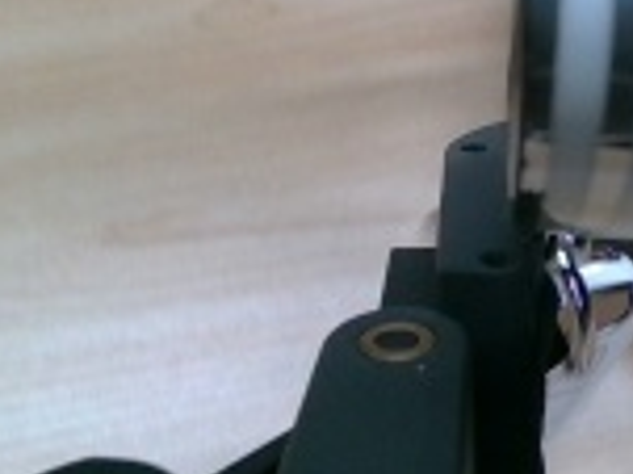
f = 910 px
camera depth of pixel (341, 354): 3.0 inches
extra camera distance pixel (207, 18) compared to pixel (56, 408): 1.5 inches
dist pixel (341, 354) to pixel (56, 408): 5.8 inches
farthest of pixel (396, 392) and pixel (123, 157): pixel (123, 157)
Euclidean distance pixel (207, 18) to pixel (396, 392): 7.5 inches
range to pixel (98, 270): 8.6 inches
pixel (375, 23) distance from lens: 9.7 inches
